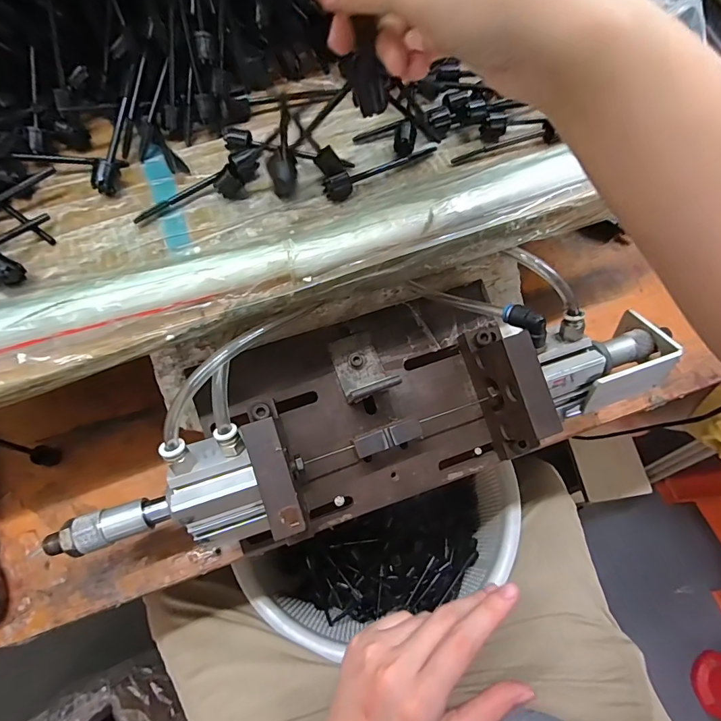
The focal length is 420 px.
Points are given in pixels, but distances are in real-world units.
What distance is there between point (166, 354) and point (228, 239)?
0.12m

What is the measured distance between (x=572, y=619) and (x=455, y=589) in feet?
0.43

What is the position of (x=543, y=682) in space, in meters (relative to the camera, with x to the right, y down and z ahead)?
(0.185, 0.324, 0.386)

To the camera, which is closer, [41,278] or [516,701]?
[516,701]

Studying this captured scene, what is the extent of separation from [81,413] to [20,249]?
5.67 inches

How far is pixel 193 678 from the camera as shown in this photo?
0.40 m

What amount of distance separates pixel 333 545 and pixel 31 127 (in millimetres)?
469

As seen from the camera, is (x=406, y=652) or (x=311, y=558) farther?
(x=311, y=558)

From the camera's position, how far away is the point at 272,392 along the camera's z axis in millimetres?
317

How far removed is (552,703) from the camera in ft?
1.21

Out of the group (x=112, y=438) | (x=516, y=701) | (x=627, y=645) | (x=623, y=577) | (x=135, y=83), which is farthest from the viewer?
(x=623, y=577)

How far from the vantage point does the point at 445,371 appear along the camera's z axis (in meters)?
0.34

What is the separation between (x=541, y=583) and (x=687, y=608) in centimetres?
81.7

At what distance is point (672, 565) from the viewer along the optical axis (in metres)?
0.96

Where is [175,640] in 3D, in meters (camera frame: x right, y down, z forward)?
(-0.197, 0.301, 0.425)

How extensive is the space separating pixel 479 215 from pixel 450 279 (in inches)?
3.78

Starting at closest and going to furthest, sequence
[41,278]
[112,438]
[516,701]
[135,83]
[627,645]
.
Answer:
[516,701] < [41,278] < [135,83] < [112,438] < [627,645]

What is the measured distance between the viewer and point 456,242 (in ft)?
0.90

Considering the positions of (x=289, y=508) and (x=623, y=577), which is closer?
(x=289, y=508)

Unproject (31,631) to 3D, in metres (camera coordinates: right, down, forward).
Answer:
(-0.236, 0.196, 0.289)

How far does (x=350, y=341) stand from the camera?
1.073ft

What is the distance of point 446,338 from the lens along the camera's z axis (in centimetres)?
34.1

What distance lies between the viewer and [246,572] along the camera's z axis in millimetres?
460
